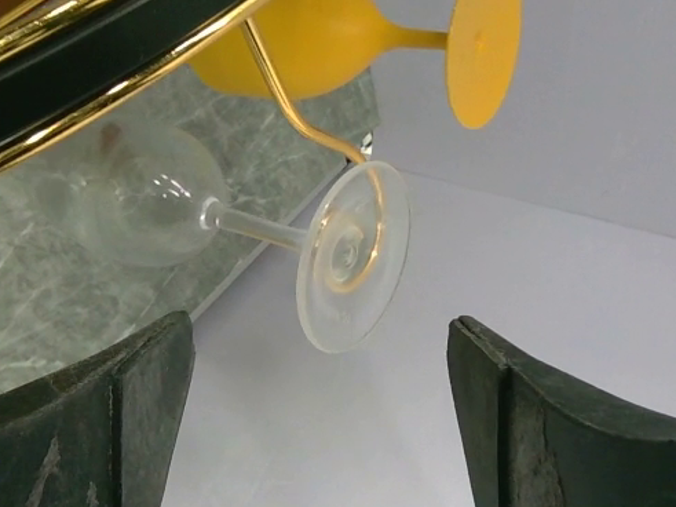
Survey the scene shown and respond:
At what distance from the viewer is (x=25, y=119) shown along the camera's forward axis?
0.090 meters

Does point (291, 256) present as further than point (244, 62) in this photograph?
Yes

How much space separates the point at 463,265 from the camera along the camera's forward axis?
563mm

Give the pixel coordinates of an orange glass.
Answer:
(303, 35)

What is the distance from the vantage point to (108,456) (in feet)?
0.324

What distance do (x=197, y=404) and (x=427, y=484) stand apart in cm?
22.5

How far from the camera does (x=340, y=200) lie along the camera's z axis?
179 mm

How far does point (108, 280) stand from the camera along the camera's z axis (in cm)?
43.5

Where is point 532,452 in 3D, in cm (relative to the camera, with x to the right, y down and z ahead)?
(3.2, 3.3, 9.0)

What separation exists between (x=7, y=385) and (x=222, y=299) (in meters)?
0.236

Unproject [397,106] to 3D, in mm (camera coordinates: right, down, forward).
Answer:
(71, -176, 651)

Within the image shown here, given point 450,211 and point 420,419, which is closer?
point 420,419

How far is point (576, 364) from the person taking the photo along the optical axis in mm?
458

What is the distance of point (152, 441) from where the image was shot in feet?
0.393

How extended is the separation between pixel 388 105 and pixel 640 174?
0.950 ft

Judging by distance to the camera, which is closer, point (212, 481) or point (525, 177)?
point (212, 481)

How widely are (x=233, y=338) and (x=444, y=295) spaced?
0.218 metres

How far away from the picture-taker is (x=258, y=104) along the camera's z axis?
0.512 m
